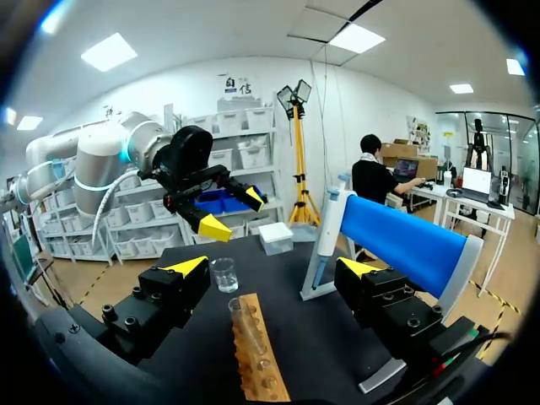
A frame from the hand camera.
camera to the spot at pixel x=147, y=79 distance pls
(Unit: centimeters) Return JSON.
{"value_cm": 168.7}

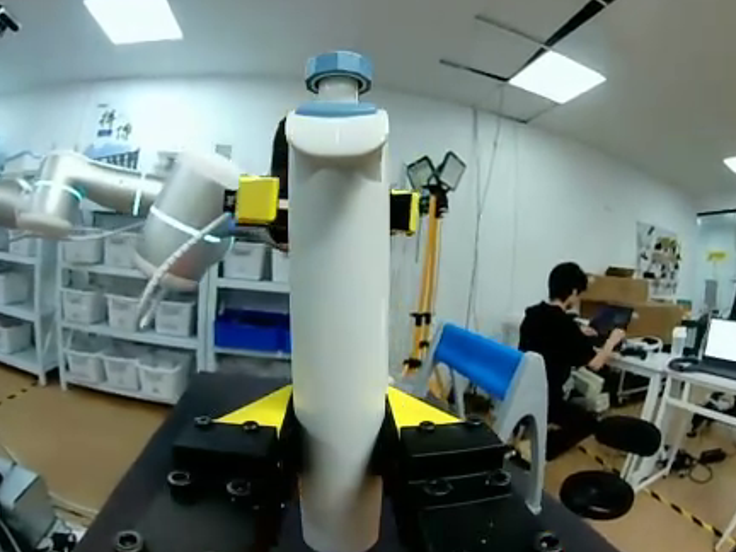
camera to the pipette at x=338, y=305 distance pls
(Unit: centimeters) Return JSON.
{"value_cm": 8.1}

